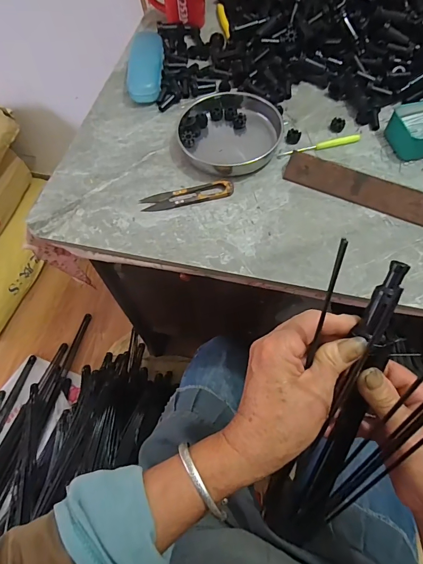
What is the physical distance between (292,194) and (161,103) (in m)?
0.26

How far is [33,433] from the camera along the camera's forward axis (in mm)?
1001

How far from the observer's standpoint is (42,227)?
438 mm

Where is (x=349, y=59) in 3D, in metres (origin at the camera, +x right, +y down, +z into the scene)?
(0.215, -0.347, 0.543)

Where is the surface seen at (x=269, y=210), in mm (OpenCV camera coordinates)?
(73, -90, 437)

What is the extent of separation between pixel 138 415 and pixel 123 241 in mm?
628

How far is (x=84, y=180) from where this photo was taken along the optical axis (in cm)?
47.2

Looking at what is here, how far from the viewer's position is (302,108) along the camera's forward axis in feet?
1.73

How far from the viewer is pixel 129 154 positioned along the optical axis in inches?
19.52

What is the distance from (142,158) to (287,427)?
0.40 m

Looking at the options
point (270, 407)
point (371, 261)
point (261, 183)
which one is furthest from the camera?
point (261, 183)

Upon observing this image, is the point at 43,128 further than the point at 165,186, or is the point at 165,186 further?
the point at 43,128

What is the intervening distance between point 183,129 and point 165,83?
12.4 centimetres

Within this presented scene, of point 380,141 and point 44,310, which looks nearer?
point 380,141

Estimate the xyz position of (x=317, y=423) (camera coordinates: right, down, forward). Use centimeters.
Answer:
(7.2, 9.6, 23.8)

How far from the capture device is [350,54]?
1.776 feet

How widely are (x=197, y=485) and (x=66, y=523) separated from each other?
0.09 metres

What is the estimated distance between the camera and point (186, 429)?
1.591 feet

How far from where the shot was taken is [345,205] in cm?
43.8

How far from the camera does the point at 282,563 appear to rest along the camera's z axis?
1.175 feet

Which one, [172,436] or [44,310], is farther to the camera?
[44,310]

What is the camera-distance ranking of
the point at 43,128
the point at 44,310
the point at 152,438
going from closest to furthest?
the point at 152,438 → the point at 44,310 → the point at 43,128

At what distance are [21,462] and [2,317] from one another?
47.2cm
